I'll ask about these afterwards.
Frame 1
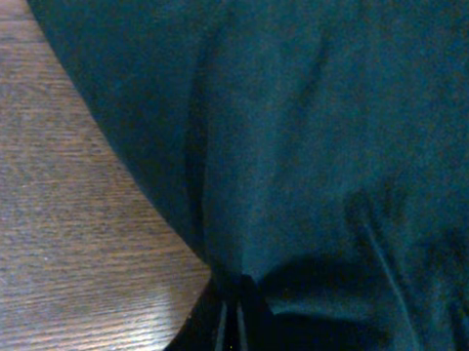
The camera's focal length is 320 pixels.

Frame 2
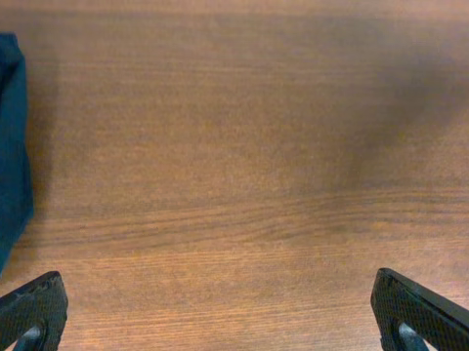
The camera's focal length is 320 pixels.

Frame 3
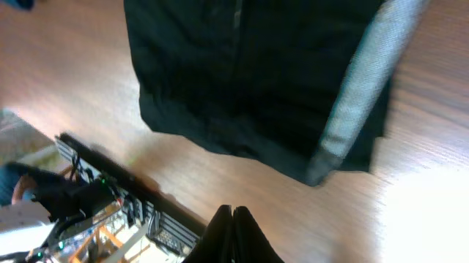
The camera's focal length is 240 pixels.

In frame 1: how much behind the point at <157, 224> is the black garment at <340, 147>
23 millimetres
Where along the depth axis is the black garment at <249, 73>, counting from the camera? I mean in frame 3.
256 millimetres
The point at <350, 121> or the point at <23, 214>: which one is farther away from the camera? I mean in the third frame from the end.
the point at <350, 121>
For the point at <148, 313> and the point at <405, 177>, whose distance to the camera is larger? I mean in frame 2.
the point at <405, 177>
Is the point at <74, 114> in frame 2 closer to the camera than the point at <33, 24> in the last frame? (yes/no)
yes
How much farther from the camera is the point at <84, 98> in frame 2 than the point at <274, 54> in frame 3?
83 millimetres
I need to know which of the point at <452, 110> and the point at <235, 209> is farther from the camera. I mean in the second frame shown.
the point at <452, 110>
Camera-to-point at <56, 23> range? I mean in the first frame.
96 millimetres
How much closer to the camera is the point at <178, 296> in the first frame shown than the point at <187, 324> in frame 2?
149 millimetres
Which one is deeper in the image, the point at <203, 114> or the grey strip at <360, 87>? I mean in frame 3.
the point at <203, 114>
